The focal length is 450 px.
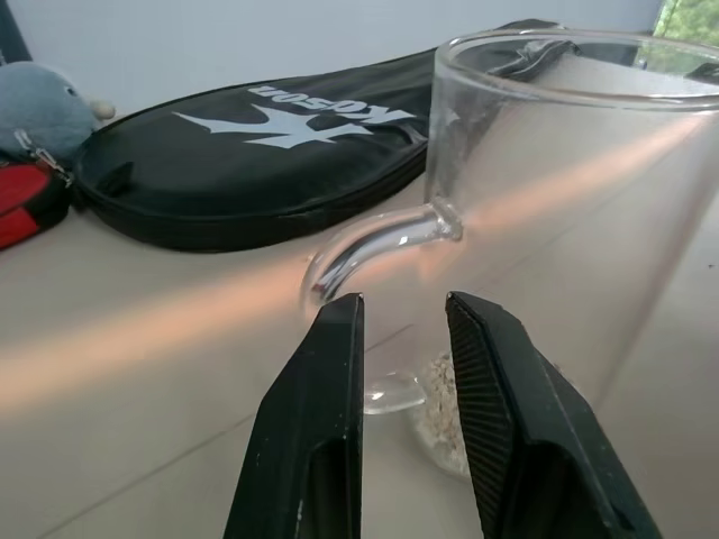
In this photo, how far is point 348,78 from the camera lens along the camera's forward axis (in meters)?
0.435

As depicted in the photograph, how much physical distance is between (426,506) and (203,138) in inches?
10.88

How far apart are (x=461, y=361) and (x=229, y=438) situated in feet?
0.353

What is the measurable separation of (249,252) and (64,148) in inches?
6.72

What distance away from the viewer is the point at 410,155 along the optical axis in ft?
0.991

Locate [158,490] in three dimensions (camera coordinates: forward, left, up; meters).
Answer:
(0.143, 0.066, -0.072)

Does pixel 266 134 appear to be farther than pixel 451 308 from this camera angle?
Yes

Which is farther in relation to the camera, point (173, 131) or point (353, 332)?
point (173, 131)

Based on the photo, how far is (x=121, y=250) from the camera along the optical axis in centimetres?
24.9

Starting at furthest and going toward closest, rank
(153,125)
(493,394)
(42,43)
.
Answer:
(42,43) > (153,125) > (493,394)

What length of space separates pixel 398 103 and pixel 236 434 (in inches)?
10.97

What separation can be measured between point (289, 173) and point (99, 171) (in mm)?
120

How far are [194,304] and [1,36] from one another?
20.31 inches

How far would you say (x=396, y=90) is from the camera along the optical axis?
0.372 meters

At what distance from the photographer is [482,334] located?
0.247 ft

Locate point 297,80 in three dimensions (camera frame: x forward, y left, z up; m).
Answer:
(0.438, 0.064, 0.189)

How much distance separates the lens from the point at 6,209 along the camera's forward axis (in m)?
0.247

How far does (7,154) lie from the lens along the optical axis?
30.1 cm

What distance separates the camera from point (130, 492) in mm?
143

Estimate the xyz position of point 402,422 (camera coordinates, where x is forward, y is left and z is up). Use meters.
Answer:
(0.161, -0.015, -0.055)

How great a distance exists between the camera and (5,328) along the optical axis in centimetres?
20.1

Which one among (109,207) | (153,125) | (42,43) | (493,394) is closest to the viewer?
(493,394)

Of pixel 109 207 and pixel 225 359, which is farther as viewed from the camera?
pixel 109 207
